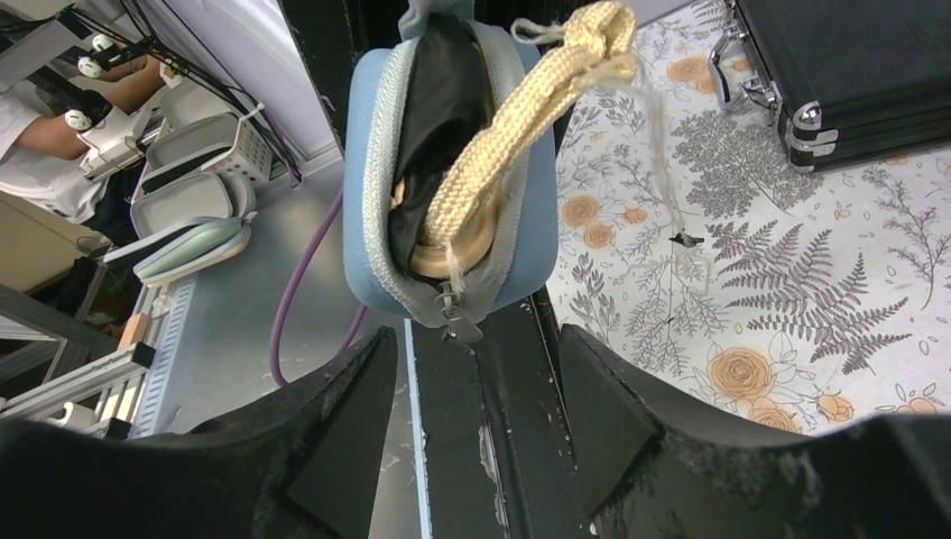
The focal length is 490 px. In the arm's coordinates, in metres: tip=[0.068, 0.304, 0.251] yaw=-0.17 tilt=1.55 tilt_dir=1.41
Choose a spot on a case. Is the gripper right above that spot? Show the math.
Case: pixel (850, 56)
Spot straight below the gripper: (477, 334)
Gap right in the image ≈ 0.243 m
Gap up in the image ≈ 0.289 m
Image right, in the arm's axes = (cos(yaw), sin(yaw)) = (cos(-0.17), sin(-0.17)) = (0.986, -0.169)
Image up, in the arm's axes = (-sin(yaw), cos(yaw)) = (0.169, 0.986)
Move = gap right × image right + gap up × image up = 0.243 × (0.986, -0.169) + 0.289 × (0.169, 0.986) = (0.288, 0.244) m
Target = tip + move = (0.068, 0.304) + (0.288, 0.244) = (0.356, 0.548) m
Length of the move = √(0.288² + 0.244²) = 0.377 m
Lined up (within 0.02 m)? 0.377 ≥ 0.02, so no
